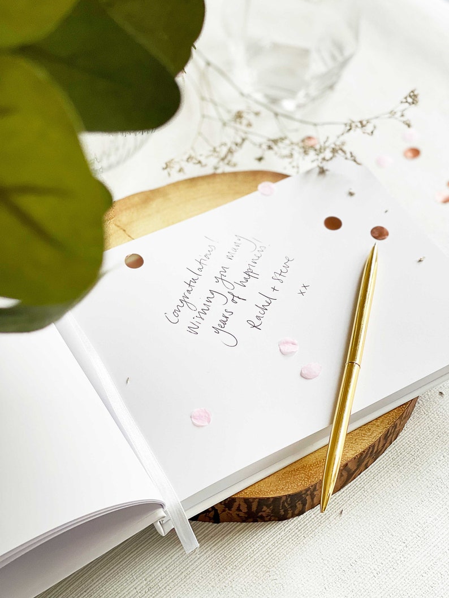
| the gold pen at (349, 377) to the dried baby's breath sprig at (265, 128) straight line | 22cm. |
| range to the wooden slice | 40cm. |
| direct distance the white ribbon bookmark at (136, 441)–the wooden slice at (306, 469) | 8cm. |
| depth of the gold pen | 40cm. |
| more distant of the dried baby's breath sprig / the spot at pixel (232, 217) | The dried baby's breath sprig. |
| the white ribbon bookmark observed depth | 39cm. |
| real distance the spot at pixel (42, 212) to the spot at pixel (25, 14) | 6cm. |
| depth to the spot at pixel (25, 14) | 26cm. |
